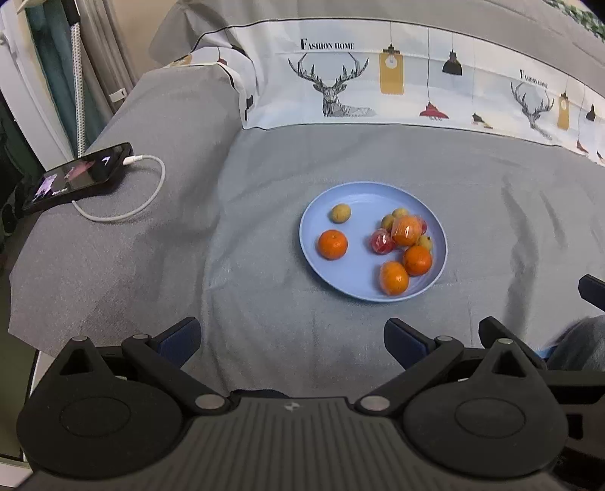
What's the range from the camera to the light blue plate located at column 362, row 196?
Answer: 408 millimeters
What's the range from the camera to the black phone located at column 75, row 176?
Answer: 236 millimeters
What's the range from the camera to the surface at column 329, row 378?
Answer: 275 millimeters
What's the range from the camera to the surface at column 239, row 201?
Answer: 429 millimeters
What's the range from the camera to the surface at column 385, row 165?
Answer: 463 millimeters
What's the range from the camera to the surface at column 288, row 17?
Answer: 482 millimeters
